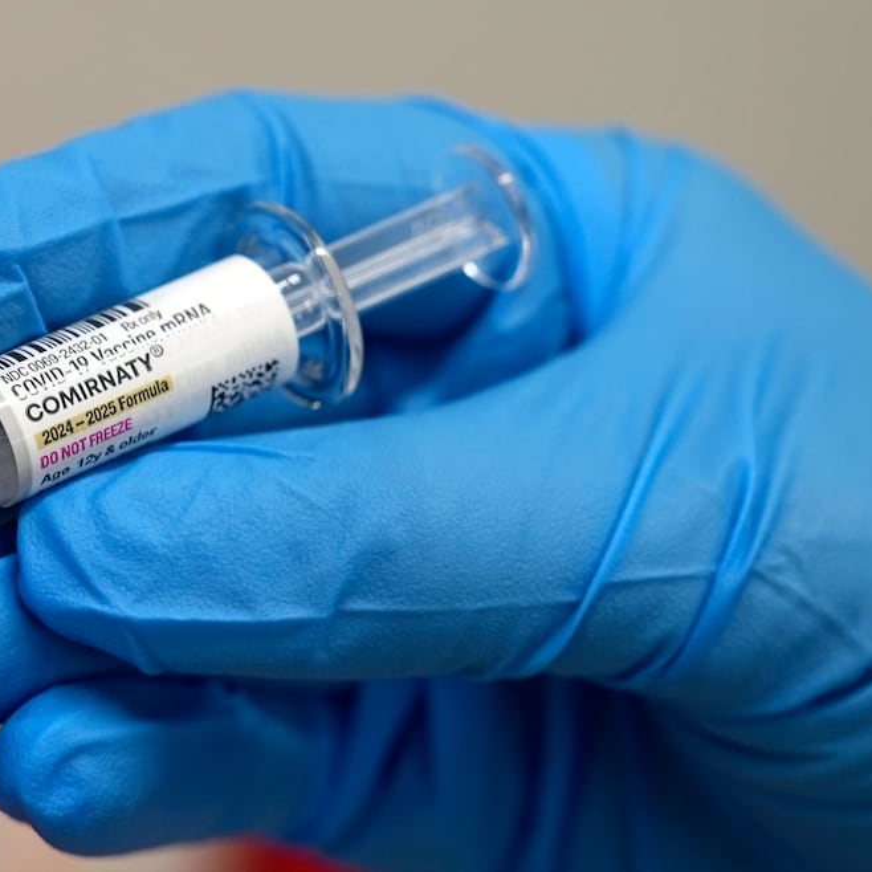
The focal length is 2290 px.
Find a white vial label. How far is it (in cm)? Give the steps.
Pixel: (138, 373)
Endpoints: (4, 426), (286, 308)
Span in pixels = √((286 − 4)² + (426 − 308)²) = 306 px
Real span ≈ 2.7 cm
Distance from the camera = focal length × real span ÷ span in pixels = 2290 × 2.7 ÷ 306 = 20.2 cm
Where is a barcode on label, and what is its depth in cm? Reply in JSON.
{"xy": [65, 334], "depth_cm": 20.3}
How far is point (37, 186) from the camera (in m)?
0.215
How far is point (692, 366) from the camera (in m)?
0.230
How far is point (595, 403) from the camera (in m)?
0.224
